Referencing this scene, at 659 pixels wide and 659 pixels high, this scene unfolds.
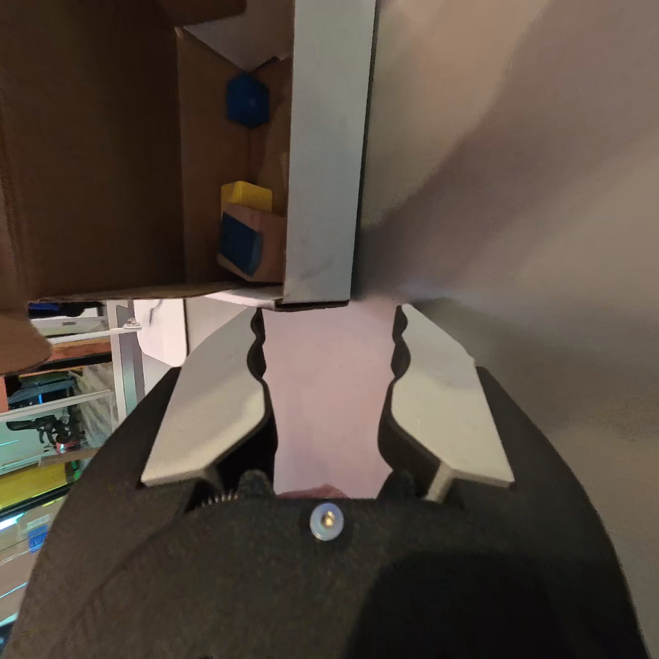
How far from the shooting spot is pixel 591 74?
93mm

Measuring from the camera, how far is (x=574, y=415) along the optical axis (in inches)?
4.18

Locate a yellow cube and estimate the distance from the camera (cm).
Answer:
(246,194), 16.8 cm

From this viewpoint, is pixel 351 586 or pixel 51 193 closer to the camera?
pixel 351 586

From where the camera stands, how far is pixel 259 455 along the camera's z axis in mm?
72

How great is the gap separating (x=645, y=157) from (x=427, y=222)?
0.228ft

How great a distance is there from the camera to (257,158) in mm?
188

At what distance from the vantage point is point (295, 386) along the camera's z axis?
0.208 meters

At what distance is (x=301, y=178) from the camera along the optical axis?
0.389ft

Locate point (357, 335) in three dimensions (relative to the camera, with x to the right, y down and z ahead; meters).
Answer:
(0.017, 0.004, 0.167)

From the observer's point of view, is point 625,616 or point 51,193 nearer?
point 625,616

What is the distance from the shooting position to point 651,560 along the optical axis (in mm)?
97

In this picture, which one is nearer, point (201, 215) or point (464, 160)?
point (464, 160)

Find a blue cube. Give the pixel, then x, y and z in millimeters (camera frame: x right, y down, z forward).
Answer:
(247, 100), at (-50, -140, 169)

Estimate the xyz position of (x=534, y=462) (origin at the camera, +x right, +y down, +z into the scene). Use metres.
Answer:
(0.046, 0.030, 0.062)

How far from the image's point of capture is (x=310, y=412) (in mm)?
201

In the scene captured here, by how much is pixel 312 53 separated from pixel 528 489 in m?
0.159

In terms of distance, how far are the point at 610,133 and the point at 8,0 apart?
0.668 feet

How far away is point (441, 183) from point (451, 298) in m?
0.053
